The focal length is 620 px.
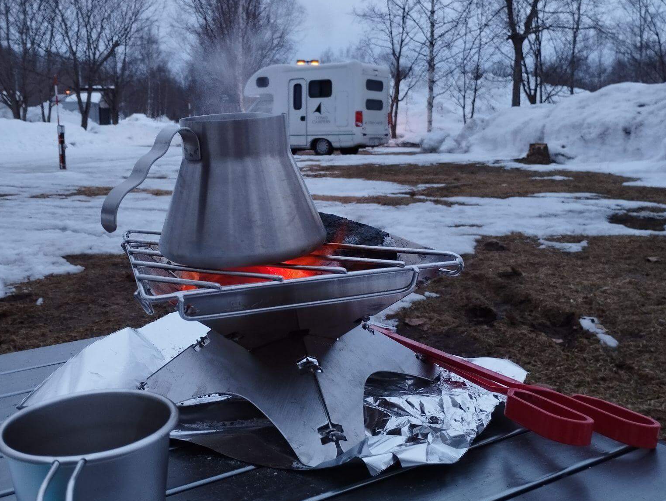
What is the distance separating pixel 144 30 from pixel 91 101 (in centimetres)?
1308

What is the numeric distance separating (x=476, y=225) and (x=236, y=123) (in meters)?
5.18

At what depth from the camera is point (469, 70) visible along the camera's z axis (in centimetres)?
3747

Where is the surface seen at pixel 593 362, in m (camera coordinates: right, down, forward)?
(1.19, 0.51, 2.92)

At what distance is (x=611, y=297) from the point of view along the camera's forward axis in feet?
12.4

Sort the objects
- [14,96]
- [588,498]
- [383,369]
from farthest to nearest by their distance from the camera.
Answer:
[14,96] > [383,369] > [588,498]

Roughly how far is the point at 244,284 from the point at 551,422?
0.60 metres

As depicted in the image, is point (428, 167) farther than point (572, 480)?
Yes

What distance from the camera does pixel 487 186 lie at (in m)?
9.39

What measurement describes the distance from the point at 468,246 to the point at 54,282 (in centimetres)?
320

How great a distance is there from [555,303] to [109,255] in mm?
3505

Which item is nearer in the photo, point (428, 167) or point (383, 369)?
point (383, 369)

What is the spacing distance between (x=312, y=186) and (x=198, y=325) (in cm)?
840

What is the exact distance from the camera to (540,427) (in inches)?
45.0

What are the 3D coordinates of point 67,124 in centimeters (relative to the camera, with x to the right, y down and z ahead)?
(-1284, -609, 2926)

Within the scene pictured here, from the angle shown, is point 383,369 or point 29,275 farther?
point 29,275

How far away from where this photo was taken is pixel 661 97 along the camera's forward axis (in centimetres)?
1360

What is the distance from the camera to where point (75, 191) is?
9.16m

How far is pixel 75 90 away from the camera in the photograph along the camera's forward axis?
1153 inches

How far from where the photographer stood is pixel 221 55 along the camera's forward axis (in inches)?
996

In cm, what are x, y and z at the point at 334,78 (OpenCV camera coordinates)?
(2, -503, 1816)

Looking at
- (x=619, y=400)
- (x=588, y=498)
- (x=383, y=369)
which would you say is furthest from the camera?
(x=619, y=400)

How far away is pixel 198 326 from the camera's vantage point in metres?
1.67
